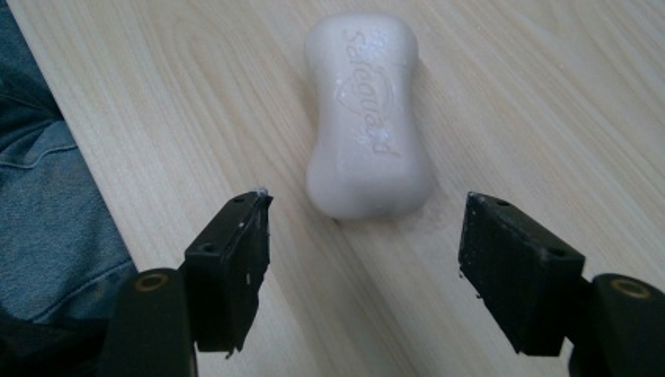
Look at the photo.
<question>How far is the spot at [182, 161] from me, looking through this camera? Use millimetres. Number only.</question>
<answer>160</answer>
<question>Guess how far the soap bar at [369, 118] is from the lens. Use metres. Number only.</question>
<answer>0.134</answer>
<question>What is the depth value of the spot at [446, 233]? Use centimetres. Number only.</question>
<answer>15.6</answer>
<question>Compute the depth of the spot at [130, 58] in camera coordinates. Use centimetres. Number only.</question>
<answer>17.1</answer>
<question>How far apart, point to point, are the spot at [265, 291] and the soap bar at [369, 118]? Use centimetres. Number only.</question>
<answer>8.5</answer>
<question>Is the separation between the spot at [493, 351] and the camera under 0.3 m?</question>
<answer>yes</answer>
